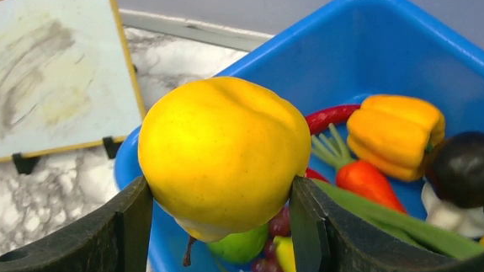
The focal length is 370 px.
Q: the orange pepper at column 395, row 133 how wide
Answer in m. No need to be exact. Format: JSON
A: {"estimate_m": 0.07}
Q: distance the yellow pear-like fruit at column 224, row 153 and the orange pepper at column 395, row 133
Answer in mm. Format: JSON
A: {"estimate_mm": 250}
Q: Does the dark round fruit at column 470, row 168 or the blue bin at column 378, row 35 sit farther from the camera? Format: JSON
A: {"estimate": "blue bin"}
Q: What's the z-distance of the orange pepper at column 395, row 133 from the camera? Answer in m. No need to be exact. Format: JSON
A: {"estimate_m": 0.33}
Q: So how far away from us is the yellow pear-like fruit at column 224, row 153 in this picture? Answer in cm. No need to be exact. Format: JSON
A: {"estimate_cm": 13}
